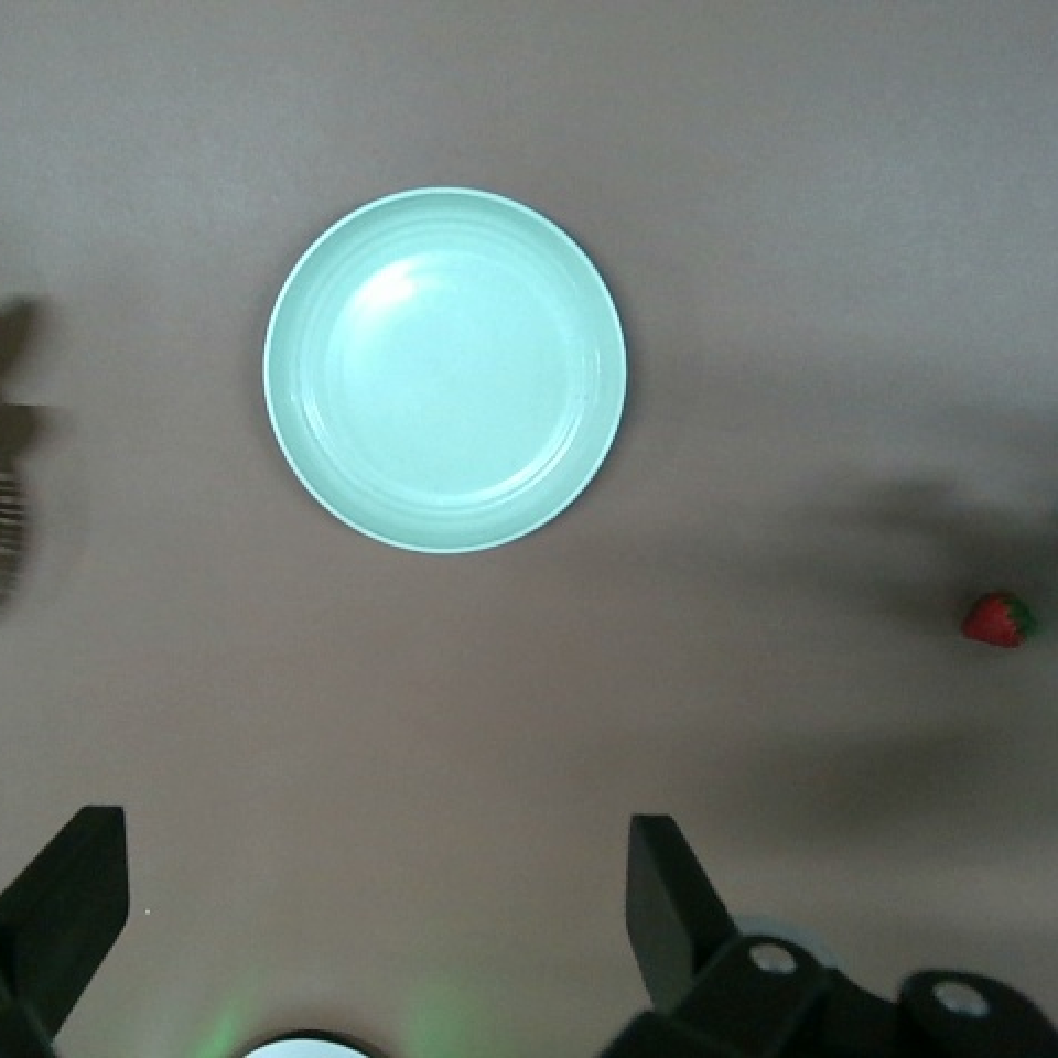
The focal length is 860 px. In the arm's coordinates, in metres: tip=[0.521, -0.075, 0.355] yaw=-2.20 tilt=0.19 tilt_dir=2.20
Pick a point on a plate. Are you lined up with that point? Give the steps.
Plate: at (448, 351)
Going straight down, the gripper lands at: (448, 485)
Offset right in the image ≈ 0.002 m
Offset up in the image ≈ 0.078 m
Image right, in the arm's axes = (cos(yaw), sin(yaw)) = (cos(-2.20), sin(-2.20)) = (-0.589, -0.808)
Image up, in the arm's axes = (-sin(yaw), cos(yaw)) = (0.808, -0.589)
Move = offset right · image right + offset up · image up = 0.002 · (-0.589, -0.808) + 0.078 · (0.808, -0.589) = (0.062, -0.048) m
Target = tip + move = (0.521, -0.075) + (0.062, -0.048) = (0.583, -0.123) m
Length of the move = √(0.062² + (-0.048)²) = 0.078 m
Lined up (within 0.02 m)? 0.078 ≥ 0.02, so no
